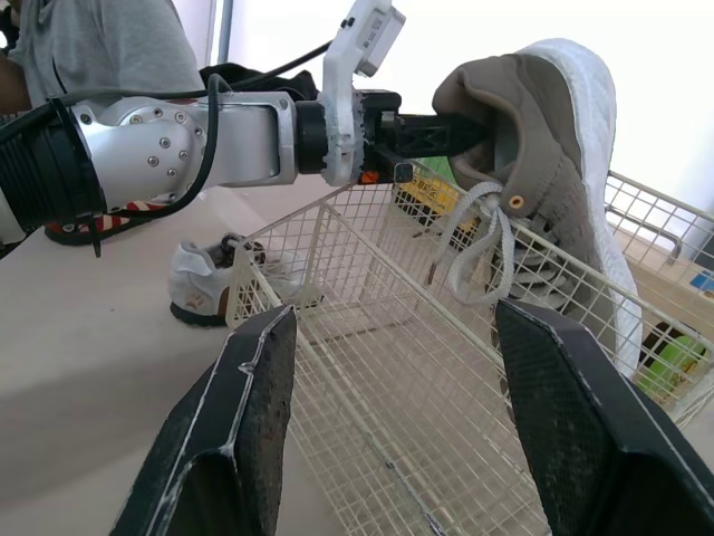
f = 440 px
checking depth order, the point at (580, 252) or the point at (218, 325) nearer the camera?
I'd say the point at (580, 252).

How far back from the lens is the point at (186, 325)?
The camera is 38.6 centimeters from the point at (186, 325).

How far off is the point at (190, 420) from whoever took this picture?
The camera is 6.3 centimeters from the point at (190, 420).

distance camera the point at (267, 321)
I'd say 8.7 centimeters.

